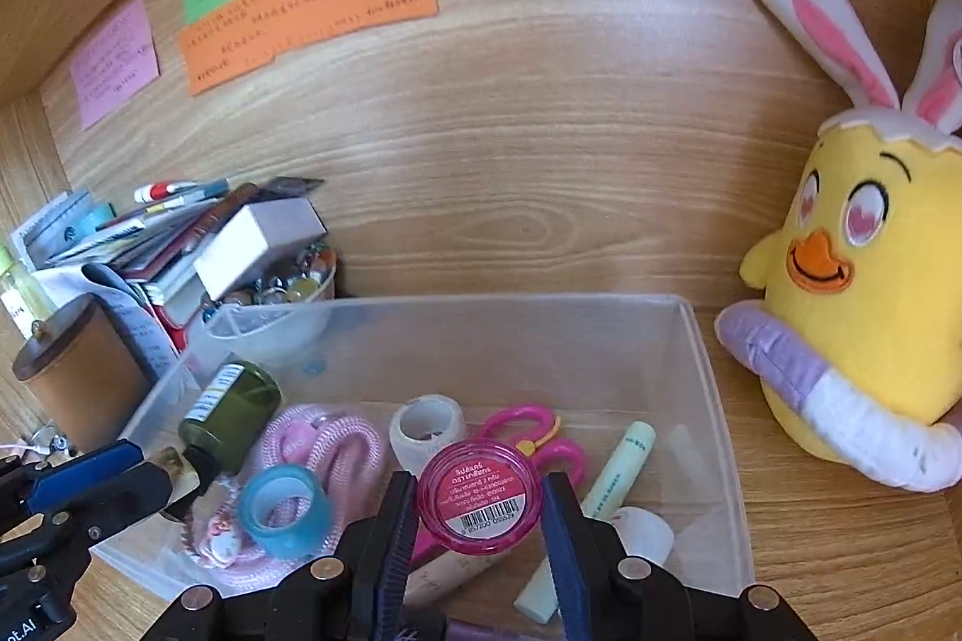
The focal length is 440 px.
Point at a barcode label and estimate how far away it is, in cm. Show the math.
Pixel: (489, 521)
Edges: (458, 532), (521, 510)
Apparent span = sqrt((521 - 458)^2 + (532 - 510)^2) = 67 px
True span ≈ 1.9 cm
Distance from the camera = focal length * true span / apparent span = 440 * 1.9 / 67 = 12.5 cm
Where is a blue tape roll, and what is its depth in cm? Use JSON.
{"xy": [297, 540], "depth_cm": 15.6}
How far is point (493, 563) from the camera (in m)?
0.173
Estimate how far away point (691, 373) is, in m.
0.157
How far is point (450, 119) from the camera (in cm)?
23.7
